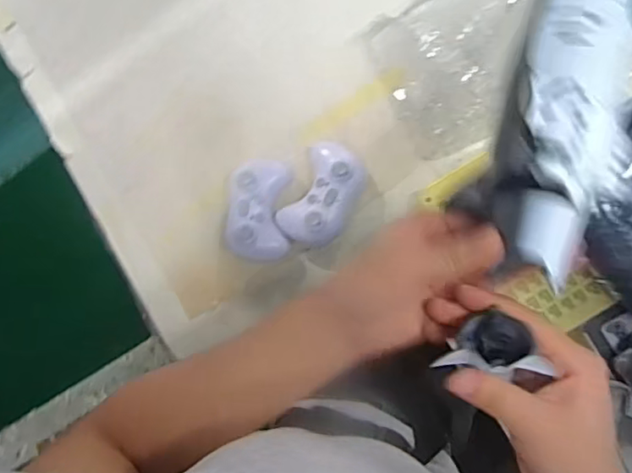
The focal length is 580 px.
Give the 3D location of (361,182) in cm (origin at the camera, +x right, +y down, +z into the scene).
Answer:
(4.7, -5.4, 63.1)

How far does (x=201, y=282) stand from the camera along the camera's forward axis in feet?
2.22

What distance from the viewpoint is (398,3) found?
68.1 cm

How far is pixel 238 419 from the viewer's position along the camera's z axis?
1.241 feet

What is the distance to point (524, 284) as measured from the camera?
2.095 feet

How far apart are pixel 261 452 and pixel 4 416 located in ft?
2.00

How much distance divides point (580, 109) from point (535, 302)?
38.0cm

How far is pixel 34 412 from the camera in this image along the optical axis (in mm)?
693

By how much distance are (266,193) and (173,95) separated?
16.7cm

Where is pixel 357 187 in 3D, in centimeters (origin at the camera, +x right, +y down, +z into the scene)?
(4.2, -4.9, 62.9)

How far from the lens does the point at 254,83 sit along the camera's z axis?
27.27 inches

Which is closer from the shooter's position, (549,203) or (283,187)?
(549,203)

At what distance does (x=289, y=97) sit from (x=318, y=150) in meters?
0.08

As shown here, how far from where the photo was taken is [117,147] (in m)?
0.69

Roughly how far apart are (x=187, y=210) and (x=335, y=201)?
0.18 m

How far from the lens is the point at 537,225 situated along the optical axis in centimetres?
30.4

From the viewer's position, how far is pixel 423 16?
0.65 metres

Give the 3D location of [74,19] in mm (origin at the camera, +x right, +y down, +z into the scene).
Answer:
(-289, -254, 714)

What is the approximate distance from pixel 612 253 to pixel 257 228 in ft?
1.12
